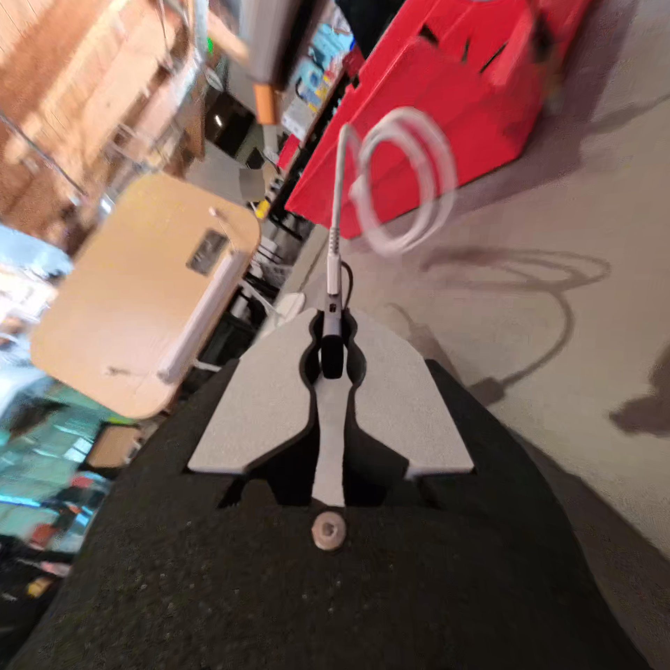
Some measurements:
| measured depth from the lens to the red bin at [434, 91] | 17.0 centimeters |
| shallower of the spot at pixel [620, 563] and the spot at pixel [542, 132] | the spot at pixel [620, 563] |
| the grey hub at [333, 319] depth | 11.4 centimeters |
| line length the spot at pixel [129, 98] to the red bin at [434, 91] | 605.4 centimeters |
